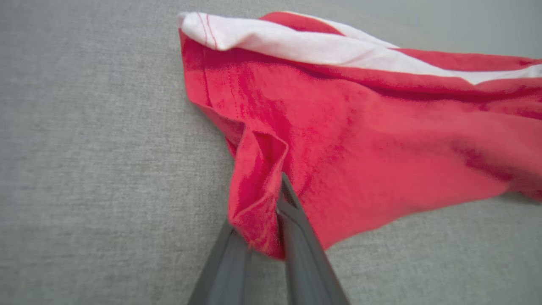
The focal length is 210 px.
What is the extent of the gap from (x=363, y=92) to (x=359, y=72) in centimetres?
1.5

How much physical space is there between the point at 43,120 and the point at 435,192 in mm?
206

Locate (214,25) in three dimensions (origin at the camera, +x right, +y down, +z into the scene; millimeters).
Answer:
(-31, -72, 109)

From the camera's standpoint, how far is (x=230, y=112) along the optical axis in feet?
0.376

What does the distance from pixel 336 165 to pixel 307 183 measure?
19 mm

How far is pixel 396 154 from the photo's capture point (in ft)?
0.378

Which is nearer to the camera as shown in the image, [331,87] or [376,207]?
[376,207]

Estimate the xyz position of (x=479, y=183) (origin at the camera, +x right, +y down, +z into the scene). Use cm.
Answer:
(13.2, 1.5, 12.8)

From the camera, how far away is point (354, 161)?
0.109 meters

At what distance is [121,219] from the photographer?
0.082 meters

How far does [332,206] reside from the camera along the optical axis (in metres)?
0.100

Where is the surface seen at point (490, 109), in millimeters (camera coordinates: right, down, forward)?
(166, -39, 152)

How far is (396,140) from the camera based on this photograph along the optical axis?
11.5 cm

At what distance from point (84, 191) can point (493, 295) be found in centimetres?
22.8

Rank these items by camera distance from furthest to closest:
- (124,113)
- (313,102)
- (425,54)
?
(425,54), (313,102), (124,113)

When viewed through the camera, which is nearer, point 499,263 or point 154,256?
point 154,256

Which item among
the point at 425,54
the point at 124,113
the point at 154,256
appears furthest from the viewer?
the point at 425,54

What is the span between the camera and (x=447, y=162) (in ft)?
0.405

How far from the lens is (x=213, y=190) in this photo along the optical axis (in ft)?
0.319

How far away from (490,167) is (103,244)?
0.687ft

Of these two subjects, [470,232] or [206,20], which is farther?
[470,232]

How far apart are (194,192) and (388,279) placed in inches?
4.14

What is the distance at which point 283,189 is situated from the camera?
0.291ft
